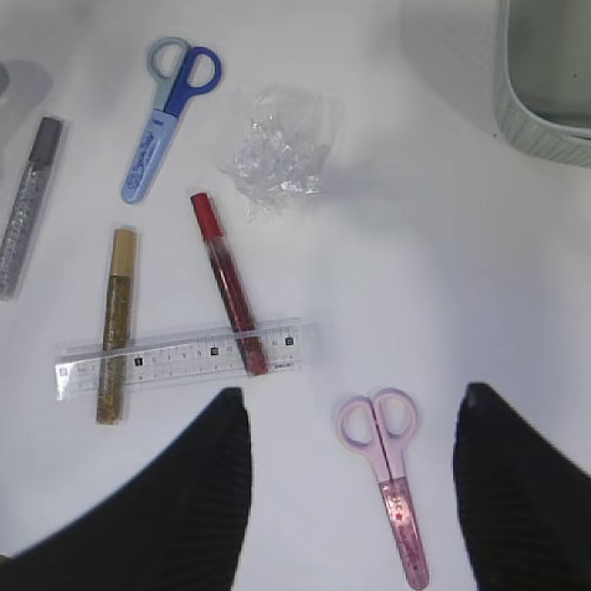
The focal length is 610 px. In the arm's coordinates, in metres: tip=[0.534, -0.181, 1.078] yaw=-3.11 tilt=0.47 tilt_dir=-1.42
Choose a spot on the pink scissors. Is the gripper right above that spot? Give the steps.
Pink scissors: pixel (390, 478)
Spot straight below the gripper: (367, 330)
Offset right in the image ~ 0.014 m
Offset up in the image ~ -0.093 m
Image right, in the arm's axes = (cos(yaw), sin(yaw)) = (cos(-3.11), sin(-3.11)) = (-1.000, -0.032)
Image up, in the arm's axes = (-sin(yaw), cos(yaw)) = (0.032, -1.000)
Move = offset right * image right + offset up * image up = 0.014 * (-1.000, -0.032) + (-0.093) * (0.032, -1.000) = (-0.017, 0.093) m
Target = tip + move = (0.534, -0.181) + (-0.017, 0.093) = (0.517, -0.088) m
Length of the move = sqrt((-0.017)**2 + 0.093**2) = 0.095 m
Lined up (within 0.02 m)? 0.095 >= 0.02, so no
